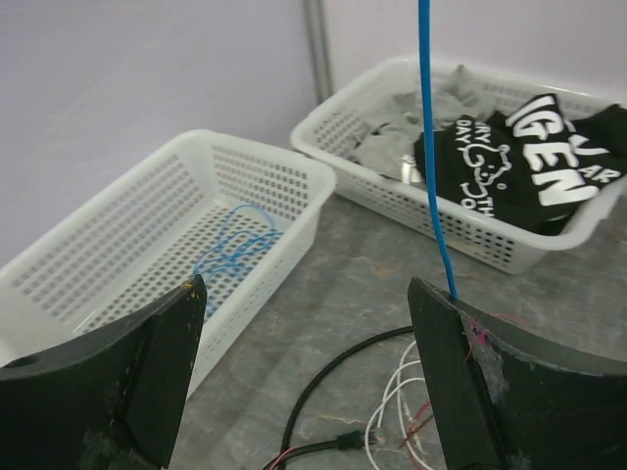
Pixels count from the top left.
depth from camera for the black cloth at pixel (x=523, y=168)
It's roughly 14.6 in from the lens.

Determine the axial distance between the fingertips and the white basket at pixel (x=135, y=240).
9.7 in ahead.

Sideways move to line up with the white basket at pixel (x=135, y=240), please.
Estimate: 9.1 in to the left.

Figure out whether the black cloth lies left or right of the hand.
Pretty sure it's right.

